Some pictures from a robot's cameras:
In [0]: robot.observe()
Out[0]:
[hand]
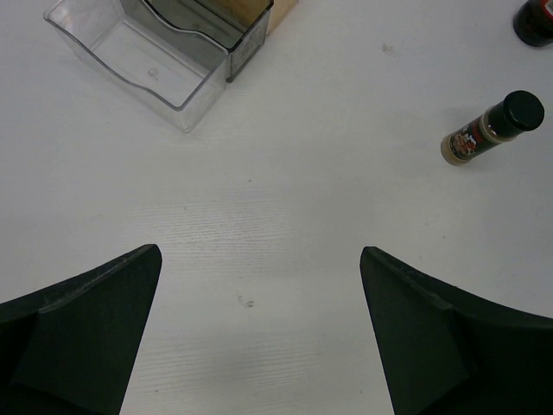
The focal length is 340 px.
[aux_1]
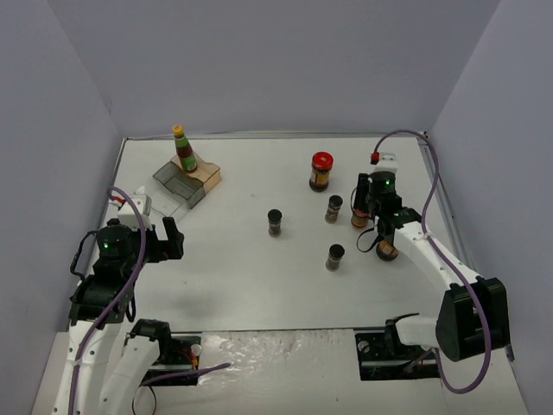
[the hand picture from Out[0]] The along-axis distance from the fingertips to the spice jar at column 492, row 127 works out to 0.192 metres.
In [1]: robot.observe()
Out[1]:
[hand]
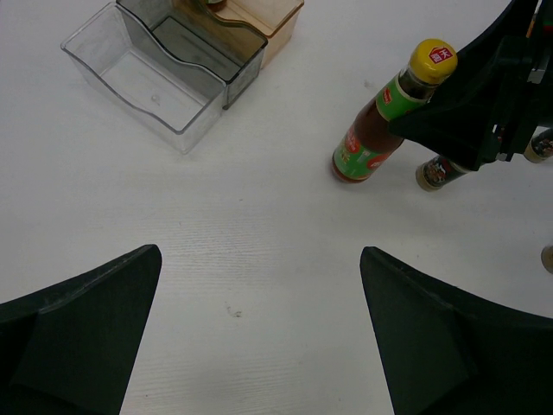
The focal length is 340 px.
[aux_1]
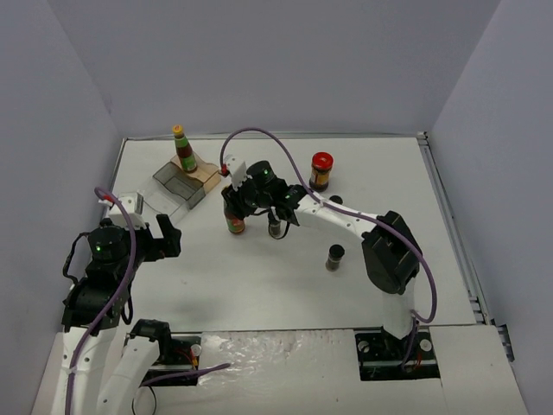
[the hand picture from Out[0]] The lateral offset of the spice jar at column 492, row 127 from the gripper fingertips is 0.220 metres right.
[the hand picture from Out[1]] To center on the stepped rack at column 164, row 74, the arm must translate left.
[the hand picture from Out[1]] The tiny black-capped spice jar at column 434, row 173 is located 0.341 metres from the end effector's fingertips.
